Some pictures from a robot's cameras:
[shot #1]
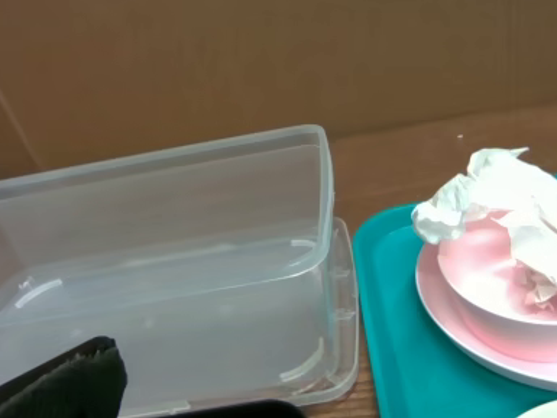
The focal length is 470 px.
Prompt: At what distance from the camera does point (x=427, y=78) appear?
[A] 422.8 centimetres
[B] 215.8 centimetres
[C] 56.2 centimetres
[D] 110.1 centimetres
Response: [C]

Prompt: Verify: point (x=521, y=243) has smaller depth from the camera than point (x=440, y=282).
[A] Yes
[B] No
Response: [A]

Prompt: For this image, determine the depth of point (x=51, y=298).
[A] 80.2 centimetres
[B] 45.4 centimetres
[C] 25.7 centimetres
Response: [B]

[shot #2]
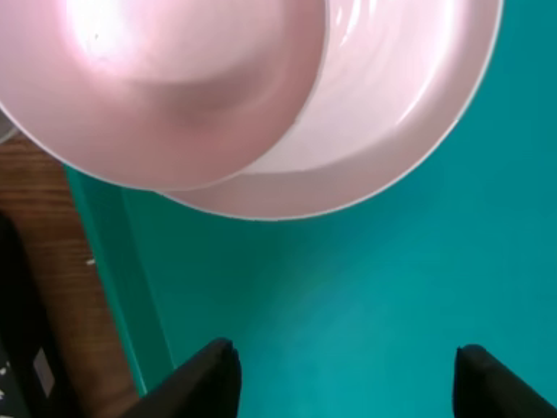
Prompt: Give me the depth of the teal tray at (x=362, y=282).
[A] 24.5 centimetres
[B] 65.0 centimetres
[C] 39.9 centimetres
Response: [A]

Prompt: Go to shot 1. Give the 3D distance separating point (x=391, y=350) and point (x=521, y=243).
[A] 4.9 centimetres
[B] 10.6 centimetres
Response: [B]

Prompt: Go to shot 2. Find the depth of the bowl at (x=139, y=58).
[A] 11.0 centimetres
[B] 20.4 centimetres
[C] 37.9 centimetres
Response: [B]

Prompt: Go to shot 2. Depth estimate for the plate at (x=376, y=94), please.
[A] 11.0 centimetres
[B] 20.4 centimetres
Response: [B]

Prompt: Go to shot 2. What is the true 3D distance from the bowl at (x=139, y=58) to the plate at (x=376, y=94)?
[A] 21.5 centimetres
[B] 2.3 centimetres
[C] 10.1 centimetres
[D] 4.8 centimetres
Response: [C]

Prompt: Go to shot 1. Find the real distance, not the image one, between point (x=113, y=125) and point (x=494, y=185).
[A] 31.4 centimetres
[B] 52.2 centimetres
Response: [B]

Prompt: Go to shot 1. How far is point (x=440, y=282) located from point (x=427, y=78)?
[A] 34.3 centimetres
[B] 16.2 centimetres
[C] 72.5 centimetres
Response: [A]

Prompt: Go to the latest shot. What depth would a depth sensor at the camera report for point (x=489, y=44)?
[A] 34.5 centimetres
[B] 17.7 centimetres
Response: [B]

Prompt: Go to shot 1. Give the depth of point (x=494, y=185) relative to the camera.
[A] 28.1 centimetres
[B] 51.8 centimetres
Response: [A]

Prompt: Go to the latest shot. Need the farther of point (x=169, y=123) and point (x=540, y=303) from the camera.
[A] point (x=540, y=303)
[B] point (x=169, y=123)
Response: [A]

